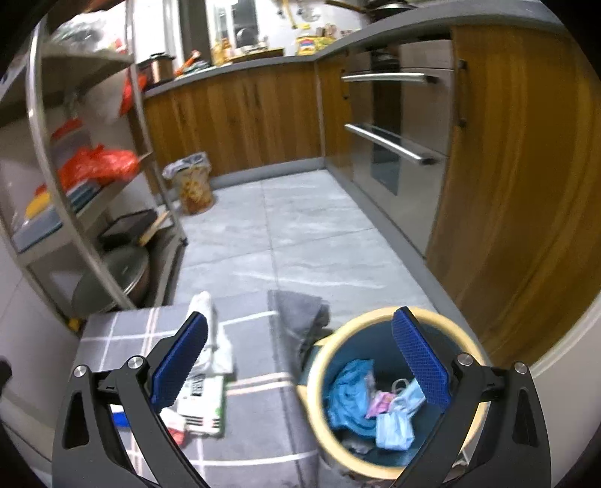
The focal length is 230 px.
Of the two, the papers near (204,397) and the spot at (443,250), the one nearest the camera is the papers near (204,397).
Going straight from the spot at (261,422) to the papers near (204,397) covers 9 cm.
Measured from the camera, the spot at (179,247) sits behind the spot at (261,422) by 76 cm.
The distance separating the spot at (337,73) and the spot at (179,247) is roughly 113 cm.
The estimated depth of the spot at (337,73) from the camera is 86 cm.
